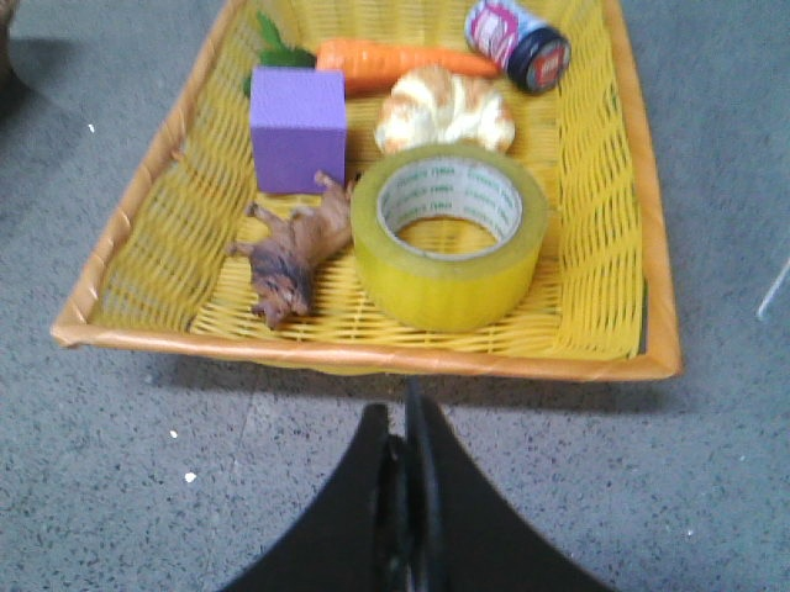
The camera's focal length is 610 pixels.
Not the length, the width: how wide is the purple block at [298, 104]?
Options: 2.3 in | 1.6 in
2.3 in

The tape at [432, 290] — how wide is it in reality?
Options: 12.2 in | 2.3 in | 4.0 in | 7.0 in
4.0 in

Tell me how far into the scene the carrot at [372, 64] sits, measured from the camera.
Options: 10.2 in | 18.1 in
18.1 in

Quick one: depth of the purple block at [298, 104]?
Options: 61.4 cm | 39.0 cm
39.0 cm

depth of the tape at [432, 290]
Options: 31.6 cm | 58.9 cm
31.6 cm

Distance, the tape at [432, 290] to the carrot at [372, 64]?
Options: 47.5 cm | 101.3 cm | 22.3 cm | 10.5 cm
22.3 cm

